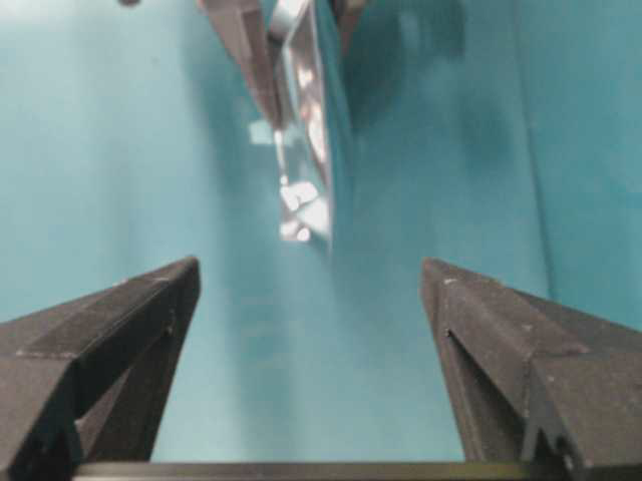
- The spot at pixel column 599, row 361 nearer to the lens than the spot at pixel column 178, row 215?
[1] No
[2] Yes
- [2]
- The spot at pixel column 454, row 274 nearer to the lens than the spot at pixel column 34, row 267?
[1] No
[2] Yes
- [2]
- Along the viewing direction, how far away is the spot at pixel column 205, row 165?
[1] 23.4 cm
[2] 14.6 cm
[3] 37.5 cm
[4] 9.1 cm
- [3]
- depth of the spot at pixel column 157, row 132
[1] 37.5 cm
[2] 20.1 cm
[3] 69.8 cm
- [1]
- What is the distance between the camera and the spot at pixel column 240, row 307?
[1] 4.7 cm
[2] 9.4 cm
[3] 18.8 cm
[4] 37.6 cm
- [4]
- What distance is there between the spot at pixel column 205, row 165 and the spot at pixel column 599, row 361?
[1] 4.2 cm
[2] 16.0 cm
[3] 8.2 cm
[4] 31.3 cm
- [4]
